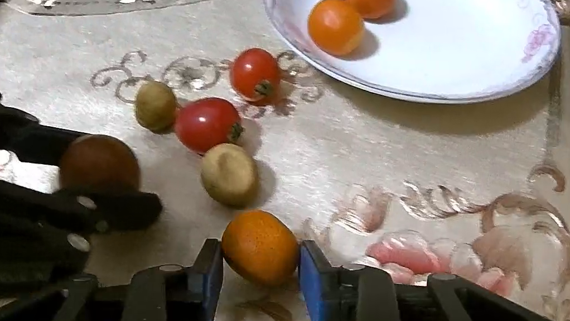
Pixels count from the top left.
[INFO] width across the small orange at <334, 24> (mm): 32
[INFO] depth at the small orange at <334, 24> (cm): 21.4
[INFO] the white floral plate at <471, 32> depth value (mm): 230
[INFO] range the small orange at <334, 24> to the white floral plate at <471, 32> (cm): 9.4
